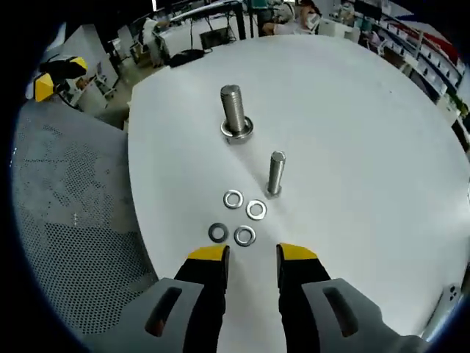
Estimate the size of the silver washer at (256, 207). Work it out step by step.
Actual size ≈ 1.9 cm
Edge pixels: (256, 199), (256, 220)
Apparent size = 220 − 199 = 21 px
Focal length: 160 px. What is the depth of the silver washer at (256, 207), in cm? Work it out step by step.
Distance = focal length × actual size ÷ apparent size = 160 × 1.9 ÷ 21 = 14.5 cm
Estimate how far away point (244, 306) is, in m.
0.10
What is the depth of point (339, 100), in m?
0.21
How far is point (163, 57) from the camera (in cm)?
238.4
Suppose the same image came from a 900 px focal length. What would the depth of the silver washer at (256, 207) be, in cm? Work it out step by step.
Distance = focal length × actual size ÷ apparent size = 900 × 1.9 ÷ 21 = 81.4 cm
